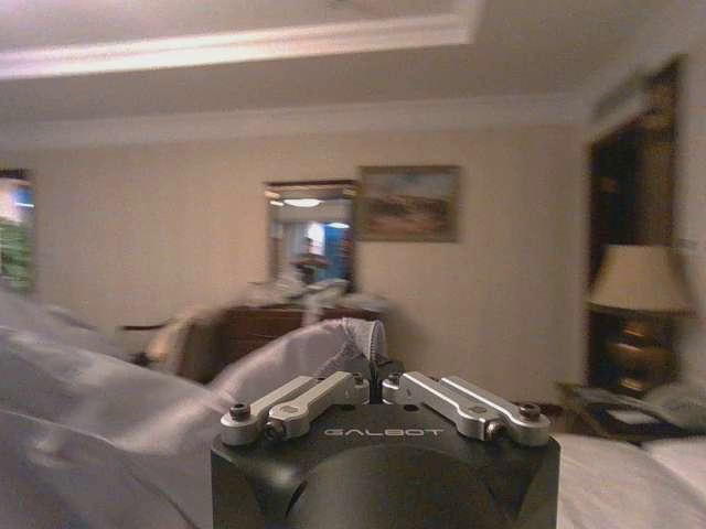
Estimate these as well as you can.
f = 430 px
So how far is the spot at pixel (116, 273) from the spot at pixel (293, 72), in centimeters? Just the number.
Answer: 251.0
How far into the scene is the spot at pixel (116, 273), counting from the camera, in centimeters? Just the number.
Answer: 401.1
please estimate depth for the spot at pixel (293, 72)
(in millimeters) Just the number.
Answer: 2953
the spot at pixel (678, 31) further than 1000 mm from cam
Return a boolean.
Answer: true
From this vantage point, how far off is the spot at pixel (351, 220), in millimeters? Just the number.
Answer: 3605
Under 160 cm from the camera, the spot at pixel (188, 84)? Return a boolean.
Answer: false
